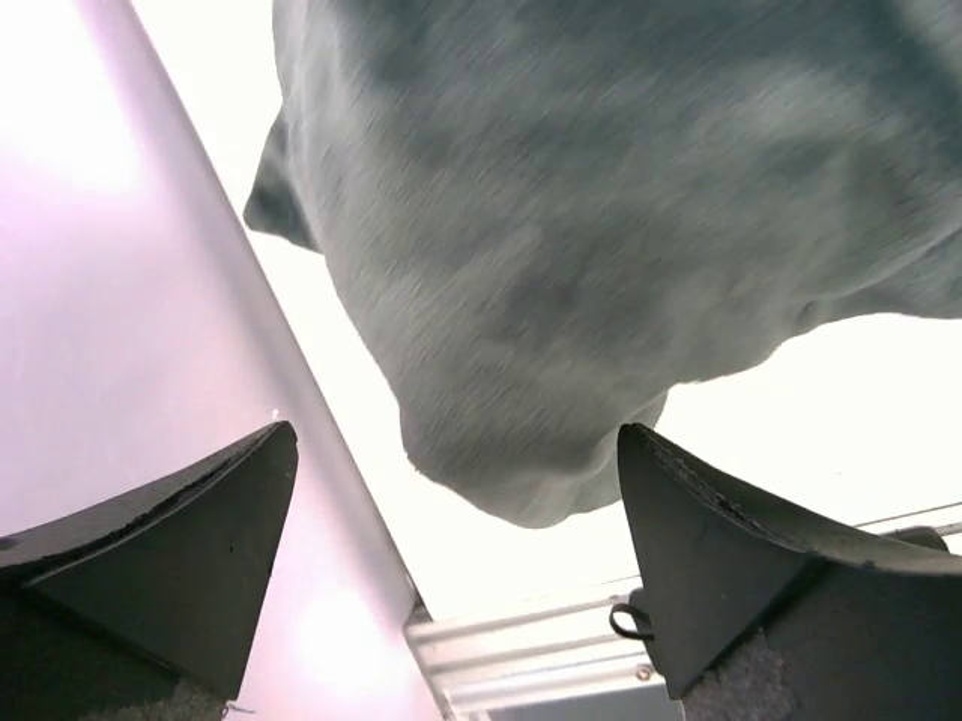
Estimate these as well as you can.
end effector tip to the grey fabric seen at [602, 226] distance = 6.4 cm
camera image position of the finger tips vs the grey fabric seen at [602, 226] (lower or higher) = lower
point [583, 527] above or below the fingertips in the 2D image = below
